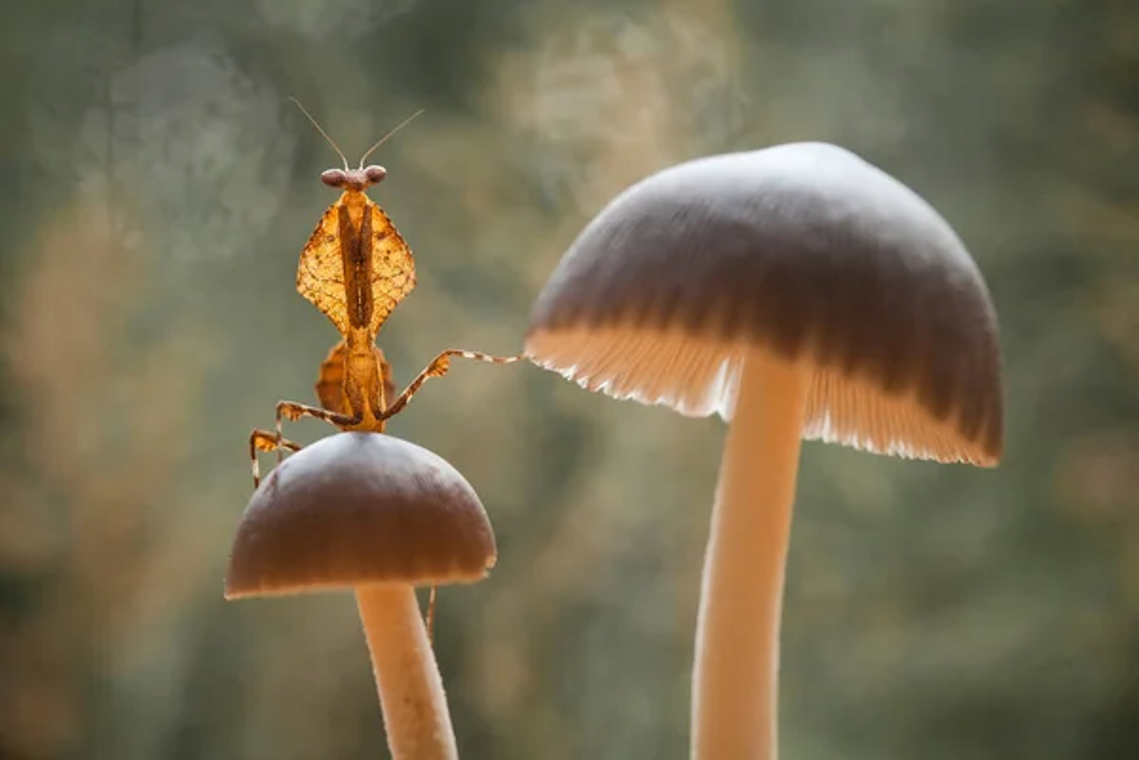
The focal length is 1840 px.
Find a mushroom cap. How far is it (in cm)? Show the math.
Pixel: (784, 299)
Edges: (560, 261), (997, 344)
Apparent size = √((997 - 560)² + (344 - 261)²) = 445 px
True size ≈ 3.4 cm
Distance from the camera = focal length · true size / apparent size = 1840 · 3.4 / 445 = 14.1 cm
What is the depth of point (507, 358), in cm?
22.7
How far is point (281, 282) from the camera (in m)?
0.230
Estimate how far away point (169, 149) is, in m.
0.233
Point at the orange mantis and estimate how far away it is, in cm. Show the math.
Pixel: (359, 310)
Edges: (367, 151), (428, 629)
Apparent size = √((428 - 367)² + (629 - 151)²) = 482 px
True size ≈ 4.6 cm
Distance from the camera = focal length · true size / apparent size = 1840 · 4.6 / 482 = 17.6 cm
